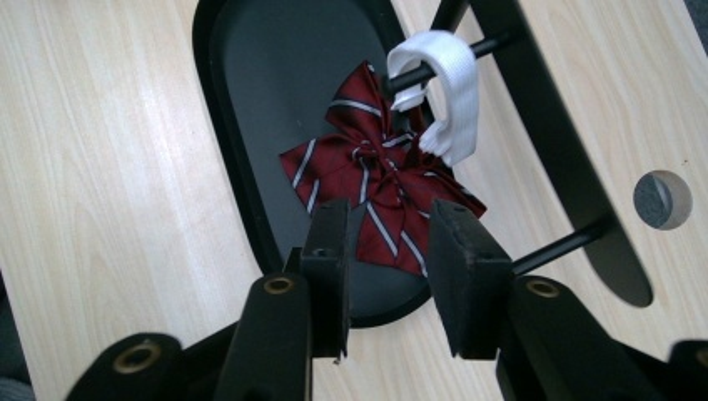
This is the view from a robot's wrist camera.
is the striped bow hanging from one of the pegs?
no, the bow is lying in the tray.
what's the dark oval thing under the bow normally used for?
it's a tray, normally used for holding or carrying small items.
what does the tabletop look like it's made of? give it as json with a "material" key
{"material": "light wood or wood laminate"}
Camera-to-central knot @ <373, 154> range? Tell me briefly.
Estimated at 10.1 inches.
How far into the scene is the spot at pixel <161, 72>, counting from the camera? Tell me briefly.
Approximately 11.6 inches.
